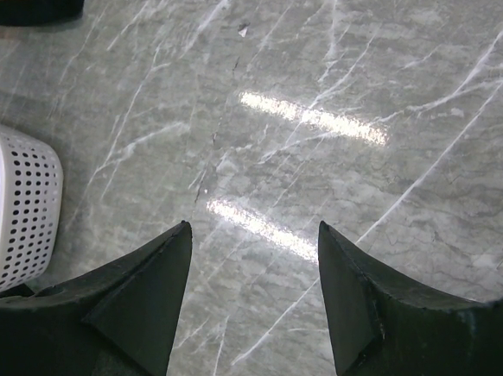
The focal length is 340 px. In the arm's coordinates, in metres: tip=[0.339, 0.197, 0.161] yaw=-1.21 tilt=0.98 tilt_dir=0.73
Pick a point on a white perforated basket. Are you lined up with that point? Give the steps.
White perforated basket: at (30, 171)
Spot straight below the gripper: (347, 213)
Offset right in the image ≈ -0.364 m
Offset up in the image ≈ 0.042 m
Image right, in the arm's axes = (cos(yaw), sin(yaw)) = (cos(-1.21), sin(-1.21)) = (0.353, -0.936)
Image up, in the arm's axes = (-sin(yaw), cos(yaw)) = (0.936, 0.353)
Move = offset right × image right + offset up × image up = -0.364 × (0.353, -0.936) + 0.042 × (0.936, 0.353) = (-0.089, 0.356) m
Goal = tip + move = (0.339, 0.197) + (-0.089, 0.356) = (0.250, 0.553) m
Length of the move = √((-0.089)² + 0.356²) = 0.367 m
Lined up (within 0.02 m)? 0.367 ≥ 0.02, so no
